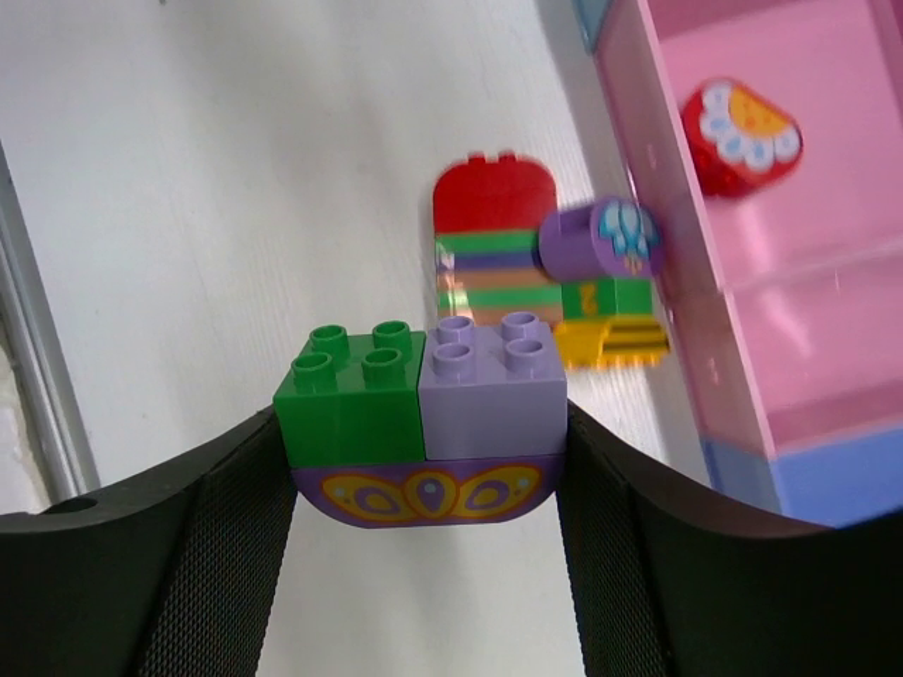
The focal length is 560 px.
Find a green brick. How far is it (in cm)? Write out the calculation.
Location: (346, 402)
Endpoints: (274, 397), (416, 392)
Size in pixels = √((416 - 274)² + (397 - 392)²) = 142 px
Real size ≈ 3.1 cm
Depth = focal length · real size / size in pixels = 560 · 3.1 / 142 = 12.2 cm
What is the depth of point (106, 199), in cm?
32.6
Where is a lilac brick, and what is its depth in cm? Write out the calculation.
Location: (494, 387)
Endpoints: (419, 390), (564, 382)
Size in pixels = √((564 - 419)² + (390 - 382)²) = 145 px
Real size ≈ 3.0 cm
Depth = focal length · real size / size in pixels = 560 · 3.0 / 145 = 11.6 cm
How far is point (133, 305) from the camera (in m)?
0.323
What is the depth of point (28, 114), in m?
0.330
